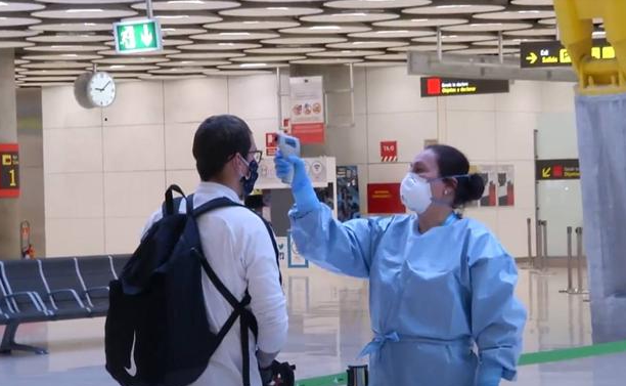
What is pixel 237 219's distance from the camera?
393cm

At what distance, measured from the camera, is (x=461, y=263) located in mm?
4289

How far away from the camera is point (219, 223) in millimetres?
3928

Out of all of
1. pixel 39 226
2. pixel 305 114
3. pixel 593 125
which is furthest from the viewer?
pixel 39 226

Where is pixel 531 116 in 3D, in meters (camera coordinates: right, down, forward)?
(4.89, -1.72, 29.44)

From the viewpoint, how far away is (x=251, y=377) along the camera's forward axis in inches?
156

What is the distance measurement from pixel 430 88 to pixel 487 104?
394 centimetres

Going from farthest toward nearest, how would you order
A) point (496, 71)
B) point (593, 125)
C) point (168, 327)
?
point (496, 71) → point (593, 125) → point (168, 327)

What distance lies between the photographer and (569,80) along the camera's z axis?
75.5ft

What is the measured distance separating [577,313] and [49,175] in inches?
696

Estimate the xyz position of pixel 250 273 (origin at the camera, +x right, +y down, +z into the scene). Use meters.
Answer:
(-0.19, 0.24, 3.88)

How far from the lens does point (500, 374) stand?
4144 millimetres

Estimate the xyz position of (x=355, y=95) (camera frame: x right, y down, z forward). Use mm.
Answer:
(937, -2146, 29019)

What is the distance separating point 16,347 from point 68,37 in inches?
376

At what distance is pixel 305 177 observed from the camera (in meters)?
4.50

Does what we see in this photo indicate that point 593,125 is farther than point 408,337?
Yes

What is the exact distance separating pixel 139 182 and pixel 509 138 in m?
8.50

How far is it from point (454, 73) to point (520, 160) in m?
7.51

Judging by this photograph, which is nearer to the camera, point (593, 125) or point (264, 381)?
point (264, 381)

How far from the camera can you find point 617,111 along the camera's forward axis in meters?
13.1

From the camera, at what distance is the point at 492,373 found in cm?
414

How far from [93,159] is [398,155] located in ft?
24.1
